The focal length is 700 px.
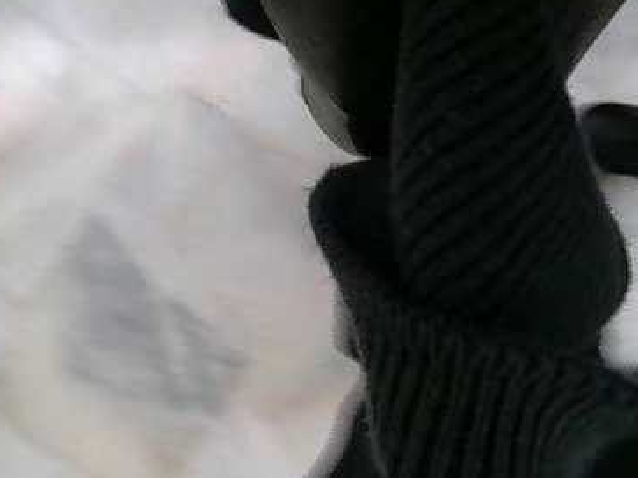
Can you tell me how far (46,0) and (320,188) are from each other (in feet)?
2.68

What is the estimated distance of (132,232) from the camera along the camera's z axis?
30.70 inches

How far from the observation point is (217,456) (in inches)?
30.50

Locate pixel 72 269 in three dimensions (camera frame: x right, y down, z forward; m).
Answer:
(-0.271, 0.033, 0.796)

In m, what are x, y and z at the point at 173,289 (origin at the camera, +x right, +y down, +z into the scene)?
(-0.157, 0.054, 0.775)

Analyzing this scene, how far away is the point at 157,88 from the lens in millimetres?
769

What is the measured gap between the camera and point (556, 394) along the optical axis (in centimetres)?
6.0

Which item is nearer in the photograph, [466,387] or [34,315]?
[466,387]

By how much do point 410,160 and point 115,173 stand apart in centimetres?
75.9

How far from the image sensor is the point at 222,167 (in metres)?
0.76

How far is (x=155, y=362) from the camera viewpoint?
0.78m

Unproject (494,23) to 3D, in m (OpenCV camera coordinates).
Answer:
(0.014, -0.017, 0.055)

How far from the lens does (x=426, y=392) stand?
6.0 centimetres

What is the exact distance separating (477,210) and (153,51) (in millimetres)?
763

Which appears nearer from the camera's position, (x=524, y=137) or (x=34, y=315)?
(x=524, y=137)

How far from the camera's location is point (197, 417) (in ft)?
2.55

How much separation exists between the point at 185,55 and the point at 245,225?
0.20 m

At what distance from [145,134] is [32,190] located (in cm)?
14.5

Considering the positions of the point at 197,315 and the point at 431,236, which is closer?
the point at 431,236

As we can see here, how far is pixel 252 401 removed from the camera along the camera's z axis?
76.6 cm

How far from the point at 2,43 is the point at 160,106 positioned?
197 mm
